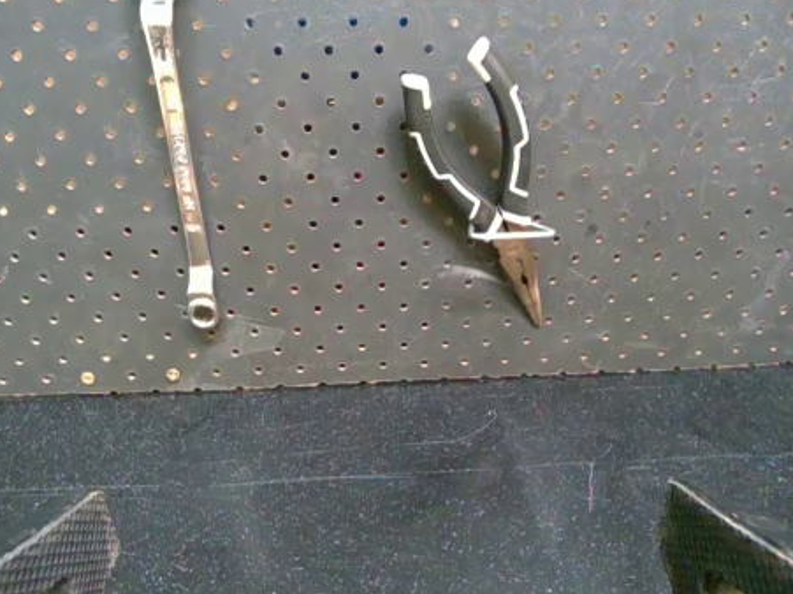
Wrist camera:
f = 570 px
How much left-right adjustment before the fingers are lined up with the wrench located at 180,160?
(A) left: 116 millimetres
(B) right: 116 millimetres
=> A
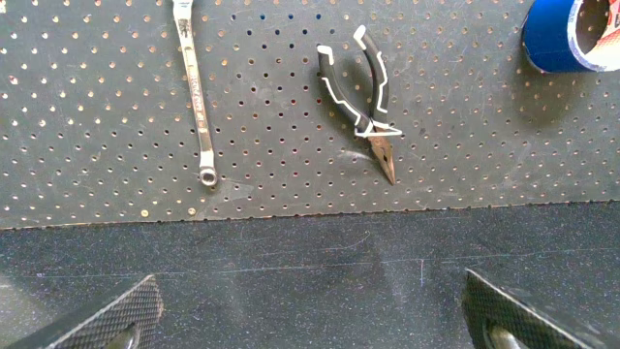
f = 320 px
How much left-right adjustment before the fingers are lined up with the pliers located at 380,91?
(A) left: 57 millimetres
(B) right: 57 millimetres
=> B
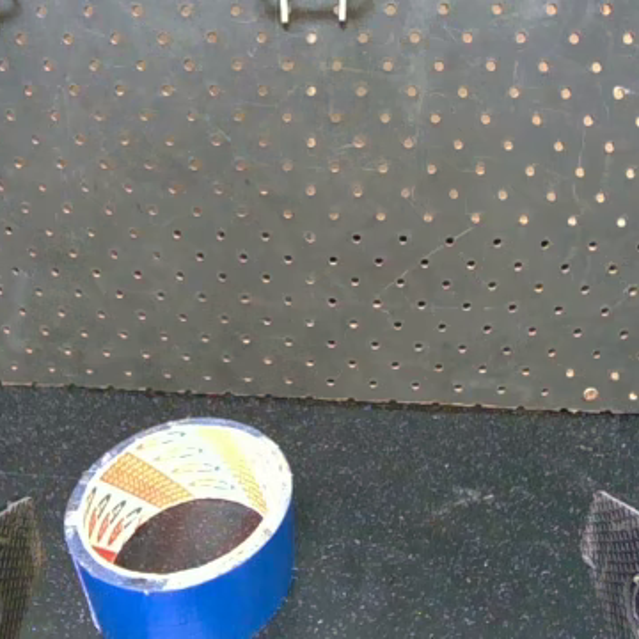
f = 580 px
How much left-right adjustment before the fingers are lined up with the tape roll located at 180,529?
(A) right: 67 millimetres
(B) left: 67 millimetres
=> B
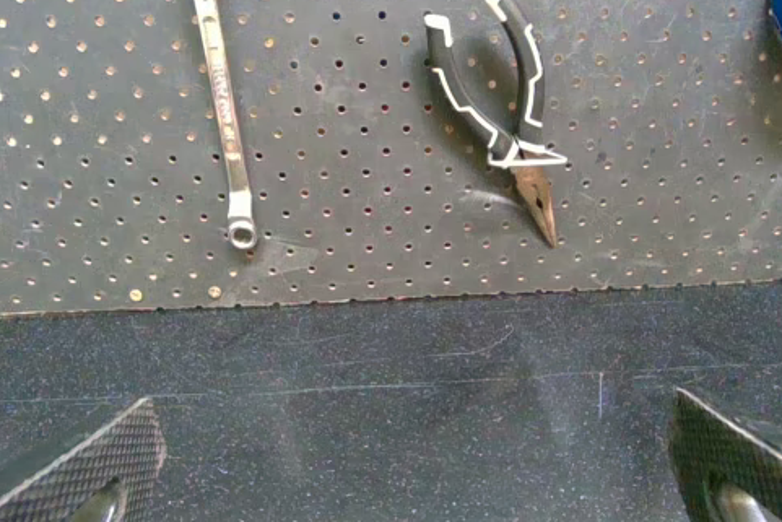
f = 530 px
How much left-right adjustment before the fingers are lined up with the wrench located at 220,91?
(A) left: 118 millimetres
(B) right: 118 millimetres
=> A
